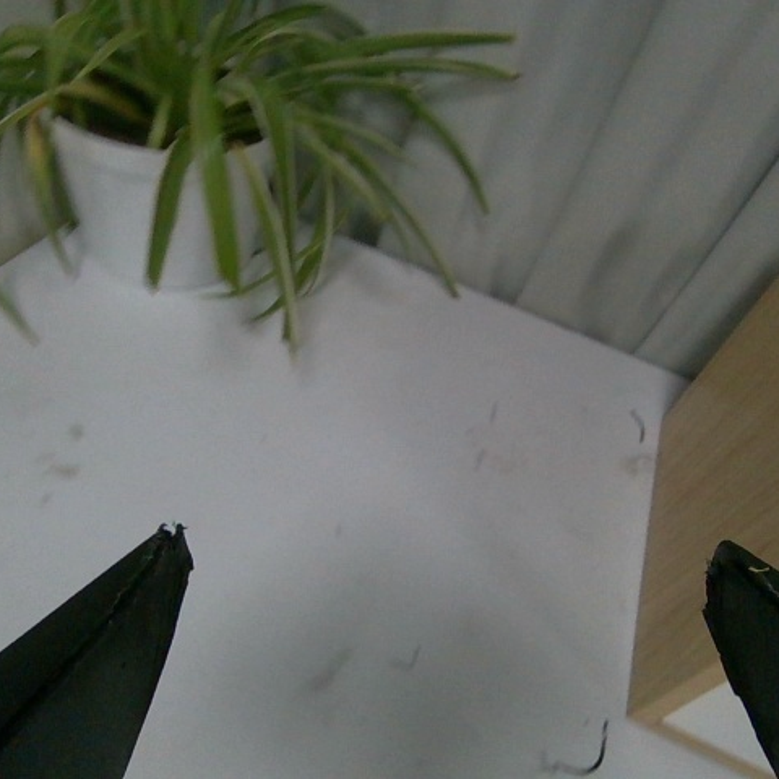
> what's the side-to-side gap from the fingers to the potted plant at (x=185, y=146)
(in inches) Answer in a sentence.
The lateral move that lines the hand up with the potted plant at (x=185, y=146) is 5 inches left.
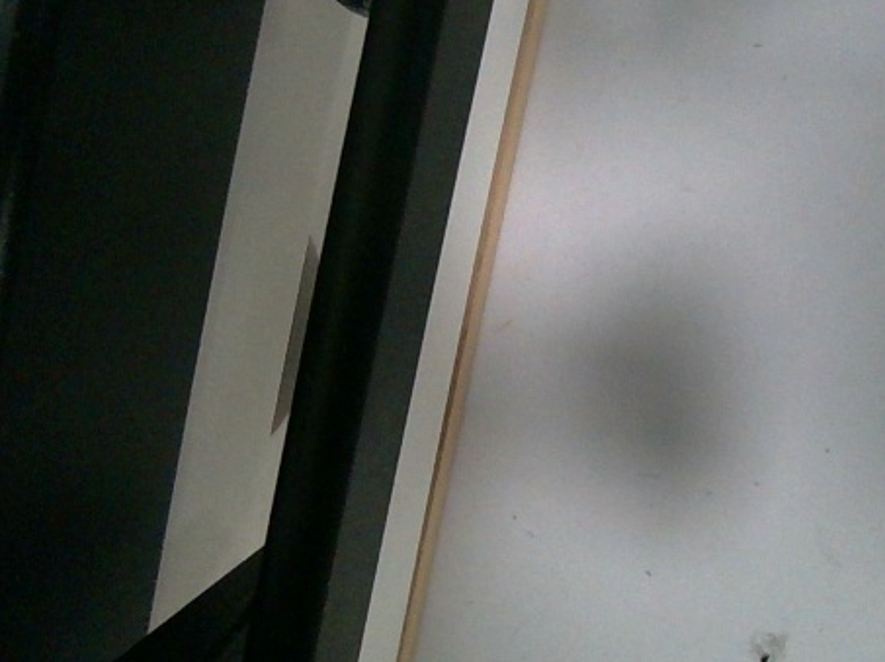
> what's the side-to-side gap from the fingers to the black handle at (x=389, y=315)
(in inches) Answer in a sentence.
The lateral move that lines the hand up with the black handle at (x=389, y=315) is 1 inch left.
